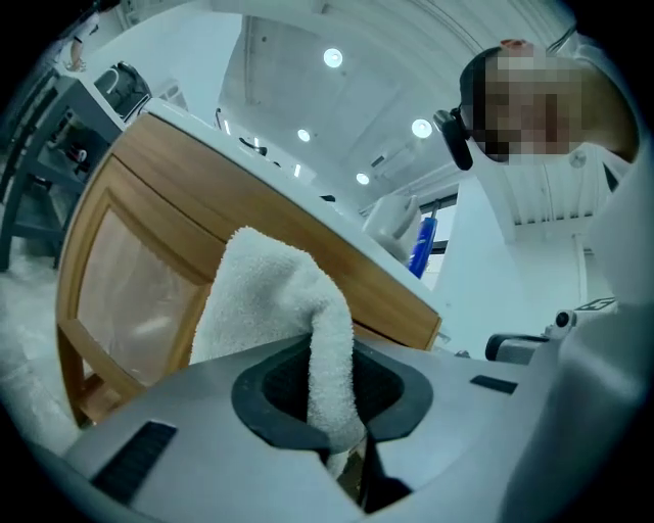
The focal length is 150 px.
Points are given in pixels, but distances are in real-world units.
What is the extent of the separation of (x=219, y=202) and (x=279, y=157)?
7165mm

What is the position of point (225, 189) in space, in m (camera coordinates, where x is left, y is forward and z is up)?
(0.099, 0.127, 0.069)

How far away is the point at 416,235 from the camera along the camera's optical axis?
21.6 centimetres

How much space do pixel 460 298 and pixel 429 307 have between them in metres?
2.939

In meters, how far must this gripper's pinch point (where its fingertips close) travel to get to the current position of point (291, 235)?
0.097

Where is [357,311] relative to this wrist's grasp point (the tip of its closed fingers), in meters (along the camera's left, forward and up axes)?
(-0.028, 0.064, -0.007)

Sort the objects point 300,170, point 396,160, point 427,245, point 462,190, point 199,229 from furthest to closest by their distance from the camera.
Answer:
point 300,170 → point 396,160 → point 462,190 → point 427,245 → point 199,229

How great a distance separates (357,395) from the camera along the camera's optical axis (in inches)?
2.68

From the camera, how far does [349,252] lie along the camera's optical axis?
0.562 ft

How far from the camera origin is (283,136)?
16.522 feet

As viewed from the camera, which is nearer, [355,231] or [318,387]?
[318,387]

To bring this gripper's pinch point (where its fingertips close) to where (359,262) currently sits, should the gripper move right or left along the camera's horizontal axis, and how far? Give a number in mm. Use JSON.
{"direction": "right", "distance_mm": 29}

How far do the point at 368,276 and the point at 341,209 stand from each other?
690.7cm

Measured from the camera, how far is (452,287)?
238.0cm

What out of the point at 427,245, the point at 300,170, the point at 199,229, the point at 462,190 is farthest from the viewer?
the point at 300,170

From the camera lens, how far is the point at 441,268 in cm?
278.9

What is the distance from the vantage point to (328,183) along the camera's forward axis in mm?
6556

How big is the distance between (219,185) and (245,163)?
35 millimetres

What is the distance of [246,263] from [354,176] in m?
6.760

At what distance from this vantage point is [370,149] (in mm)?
4448

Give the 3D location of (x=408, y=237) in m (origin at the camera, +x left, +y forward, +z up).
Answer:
(-0.113, 0.198, 0.030)

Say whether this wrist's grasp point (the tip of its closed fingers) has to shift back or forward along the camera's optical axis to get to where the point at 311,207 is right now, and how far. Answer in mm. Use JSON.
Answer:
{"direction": "forward", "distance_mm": 47}

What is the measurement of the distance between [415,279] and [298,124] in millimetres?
6522

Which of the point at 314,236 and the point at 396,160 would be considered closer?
the point at 314,236

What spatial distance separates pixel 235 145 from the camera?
12.9 cm

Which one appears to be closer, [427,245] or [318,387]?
[318,387]

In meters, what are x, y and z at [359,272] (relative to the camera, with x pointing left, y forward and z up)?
(-0.037, 0.175, -0.015)
